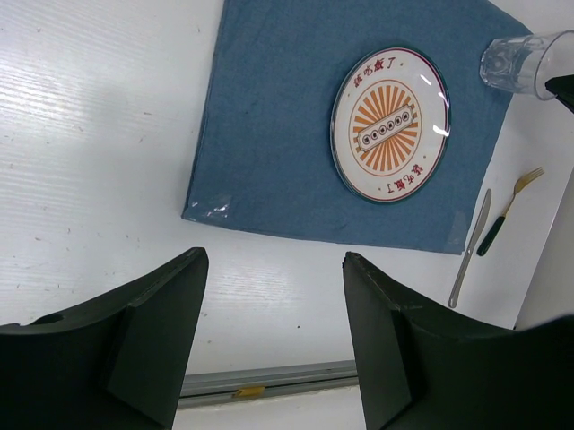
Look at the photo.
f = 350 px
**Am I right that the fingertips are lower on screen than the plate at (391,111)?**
yes

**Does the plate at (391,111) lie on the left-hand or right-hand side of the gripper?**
right

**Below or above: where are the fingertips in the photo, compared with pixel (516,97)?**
below

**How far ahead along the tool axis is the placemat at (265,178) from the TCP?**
around 20.9 centimeters

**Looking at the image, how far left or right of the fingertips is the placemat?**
left by 2.0 centimeters

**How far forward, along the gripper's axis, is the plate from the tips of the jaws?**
around 32.1 centimeters

